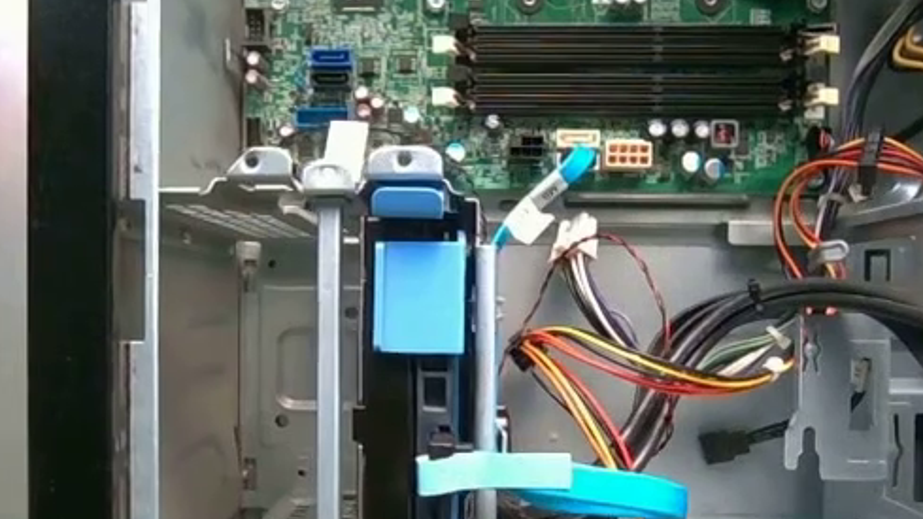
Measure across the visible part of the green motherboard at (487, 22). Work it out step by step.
Actual span ≈ 24.0 cm
Edges: (248, 22), (825, 22)
Apparent span = 825 − 248 = 577 px
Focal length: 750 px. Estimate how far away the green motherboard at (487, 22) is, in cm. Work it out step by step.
Distance from the camera = focal length × actual span ÷ apparent span = 750 × 24.0 ÷ 577 = 31.2 cm
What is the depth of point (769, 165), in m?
0.308
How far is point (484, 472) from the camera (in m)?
0.167
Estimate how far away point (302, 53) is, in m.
0.315
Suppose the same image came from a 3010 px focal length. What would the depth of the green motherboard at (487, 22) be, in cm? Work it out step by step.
Distance from the camera = focal length × actual span ÷ apparent span = 3010 × 24.0 ÷ 577 = 125.2 cm
